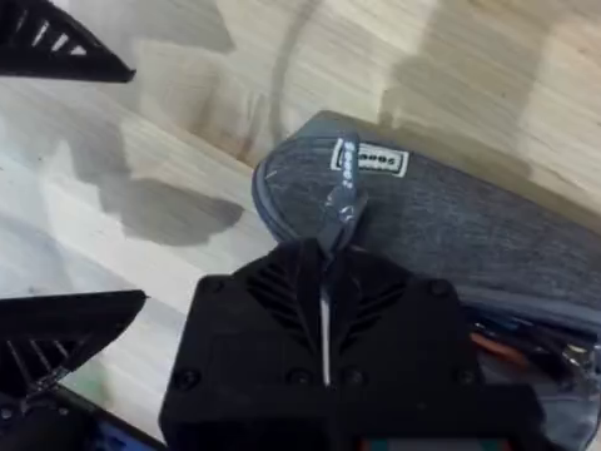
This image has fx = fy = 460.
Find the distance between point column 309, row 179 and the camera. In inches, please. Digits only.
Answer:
9.1
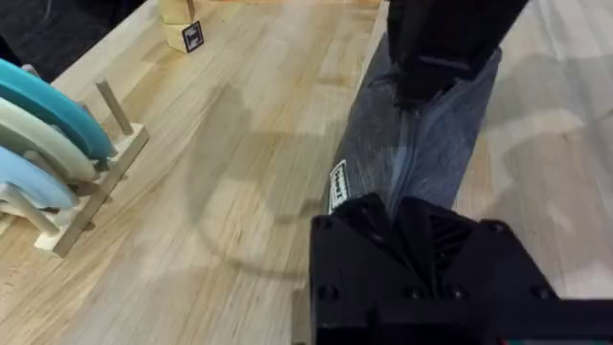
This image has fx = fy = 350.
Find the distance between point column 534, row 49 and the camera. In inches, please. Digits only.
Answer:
17.1
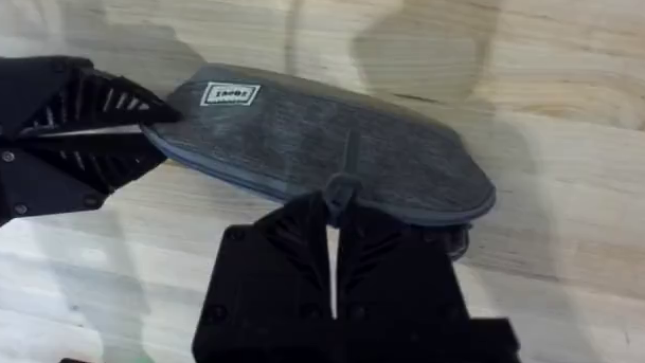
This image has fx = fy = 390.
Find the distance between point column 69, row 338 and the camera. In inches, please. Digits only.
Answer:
18.3
